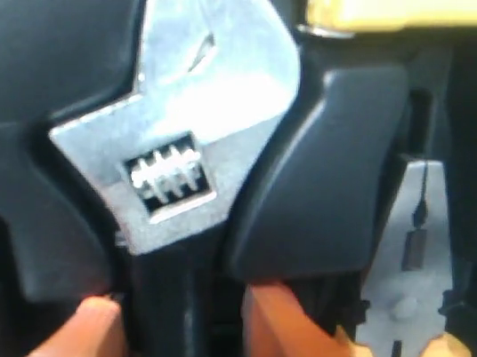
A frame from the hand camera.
The in-plane displacement between the gripper axis and the wrench at (174, 159) amounts to 0.3 cm to the left and 4.9 cm up.
